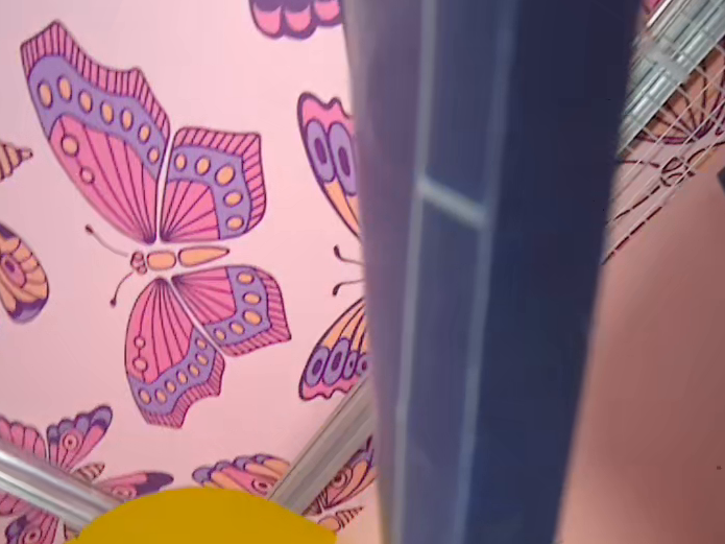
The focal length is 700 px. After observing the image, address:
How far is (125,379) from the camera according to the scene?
26.17 inches

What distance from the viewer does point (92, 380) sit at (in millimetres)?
673

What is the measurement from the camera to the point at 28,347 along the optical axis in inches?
26.27

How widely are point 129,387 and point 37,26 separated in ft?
0.970

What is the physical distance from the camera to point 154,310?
2.014ft

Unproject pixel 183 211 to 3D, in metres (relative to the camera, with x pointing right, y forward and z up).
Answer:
(-0.130, 0.555, 0.038)

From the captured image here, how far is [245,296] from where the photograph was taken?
584 mm

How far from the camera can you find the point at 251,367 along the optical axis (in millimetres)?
623

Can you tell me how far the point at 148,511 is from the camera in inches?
14.59

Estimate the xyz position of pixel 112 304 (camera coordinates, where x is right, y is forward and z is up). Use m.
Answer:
(-0.206, 0.620, -0.030)

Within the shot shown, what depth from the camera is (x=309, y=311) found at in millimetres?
578

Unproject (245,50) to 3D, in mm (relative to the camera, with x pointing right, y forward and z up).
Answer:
(-70, 479, 126)

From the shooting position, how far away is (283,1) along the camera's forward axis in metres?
0.458
